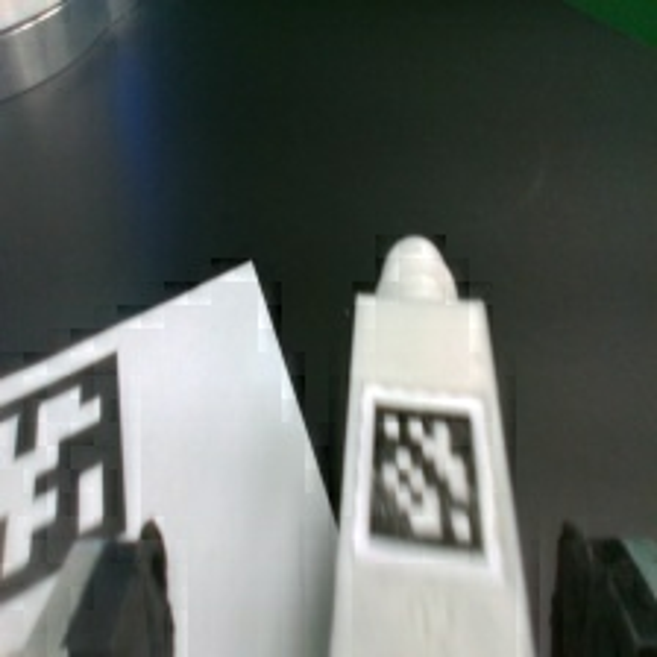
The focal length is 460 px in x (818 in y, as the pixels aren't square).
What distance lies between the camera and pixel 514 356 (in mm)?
147

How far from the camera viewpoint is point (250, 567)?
0.12m

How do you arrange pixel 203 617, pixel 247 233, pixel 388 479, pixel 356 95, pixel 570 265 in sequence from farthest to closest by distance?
pixel 356 95
pixel 247 233
pixel 570 265
pixel 203 617
pixel 388 479

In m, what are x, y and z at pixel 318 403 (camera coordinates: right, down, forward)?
(-0.005, 0.014, 0.142)

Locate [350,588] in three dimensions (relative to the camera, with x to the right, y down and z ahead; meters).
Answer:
(0.003, 0.025, 0.078)

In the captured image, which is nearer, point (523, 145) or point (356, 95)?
point (523, 145)

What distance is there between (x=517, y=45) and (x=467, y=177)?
0.10m

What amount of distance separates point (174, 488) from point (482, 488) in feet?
0.28

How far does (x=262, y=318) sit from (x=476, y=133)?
0.405 feet

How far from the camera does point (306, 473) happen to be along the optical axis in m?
0.13

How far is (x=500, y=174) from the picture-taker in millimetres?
204

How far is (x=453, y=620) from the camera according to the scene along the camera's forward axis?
0.07m

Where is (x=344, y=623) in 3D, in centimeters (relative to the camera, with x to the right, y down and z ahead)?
(0.2, 2.7, 7.5)

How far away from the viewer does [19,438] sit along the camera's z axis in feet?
0.47

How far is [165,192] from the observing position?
0.704 ft

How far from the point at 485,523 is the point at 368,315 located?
0.133ft

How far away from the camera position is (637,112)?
22.4 cm

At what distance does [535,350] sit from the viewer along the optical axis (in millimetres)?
148

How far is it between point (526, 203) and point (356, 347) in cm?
11.6

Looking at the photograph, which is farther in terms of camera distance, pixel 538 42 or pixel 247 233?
pixel 538 42

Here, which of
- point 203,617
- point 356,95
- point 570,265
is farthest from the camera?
point 356,95

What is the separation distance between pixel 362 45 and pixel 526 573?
22.5 cm

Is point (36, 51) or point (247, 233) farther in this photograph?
point (36, 51)
